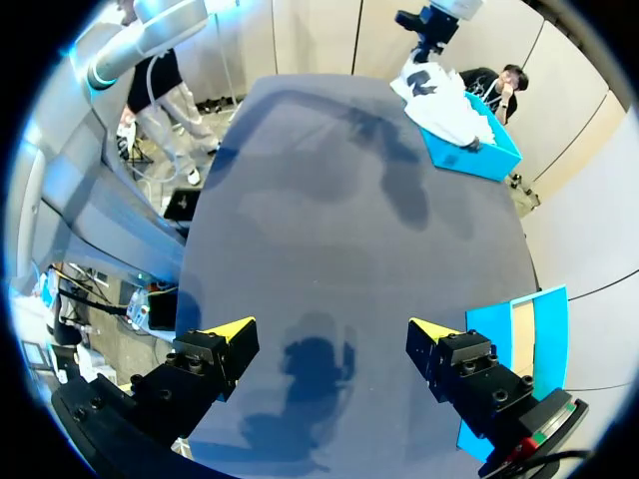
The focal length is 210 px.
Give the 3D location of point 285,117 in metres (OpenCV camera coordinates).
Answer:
(-0.156, -0.417, 0.580)

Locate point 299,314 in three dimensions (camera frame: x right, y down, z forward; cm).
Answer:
(-6.4, 13.1, 37.8)

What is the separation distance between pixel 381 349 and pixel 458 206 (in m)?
0.42

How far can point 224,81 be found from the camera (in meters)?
1.51

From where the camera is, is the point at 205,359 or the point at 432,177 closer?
the point at 205,359

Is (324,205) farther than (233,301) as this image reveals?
Yes

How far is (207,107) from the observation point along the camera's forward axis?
5.582ft

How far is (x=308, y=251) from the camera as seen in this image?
0.42 metres

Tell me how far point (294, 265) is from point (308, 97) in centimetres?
63.1

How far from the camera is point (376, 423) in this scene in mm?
301

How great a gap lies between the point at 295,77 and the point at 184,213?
0.88 metres

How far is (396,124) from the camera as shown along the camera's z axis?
0.60m

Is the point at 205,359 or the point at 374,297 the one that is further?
the point at 374,297

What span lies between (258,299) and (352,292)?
0.19 meters

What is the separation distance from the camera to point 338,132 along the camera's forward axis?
0.56 meters

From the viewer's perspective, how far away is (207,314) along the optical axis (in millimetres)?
360

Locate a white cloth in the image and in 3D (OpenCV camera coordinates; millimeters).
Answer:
(444,99), at (188, -247, 254)

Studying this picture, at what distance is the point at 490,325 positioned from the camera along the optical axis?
37.2cm
